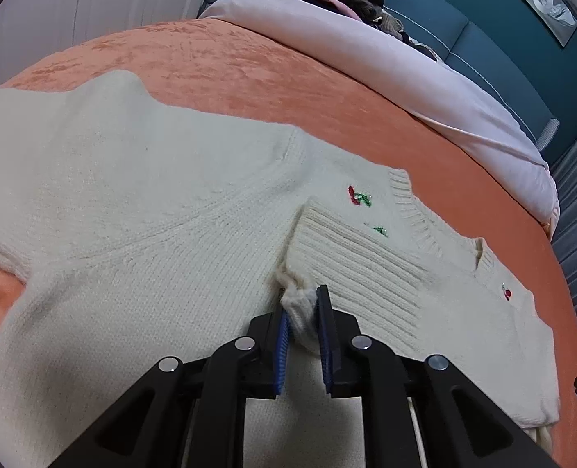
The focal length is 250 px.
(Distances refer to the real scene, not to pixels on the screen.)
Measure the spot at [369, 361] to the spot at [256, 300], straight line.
Around 5.7 cm.
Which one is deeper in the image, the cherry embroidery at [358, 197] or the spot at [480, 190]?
The spot at [480, 190], it's more distant.
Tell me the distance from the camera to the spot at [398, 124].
Looks like 41.7 cm.
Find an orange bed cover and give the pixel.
[261, 75]
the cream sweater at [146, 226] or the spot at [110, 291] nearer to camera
Looks like the spot at [110, 291].
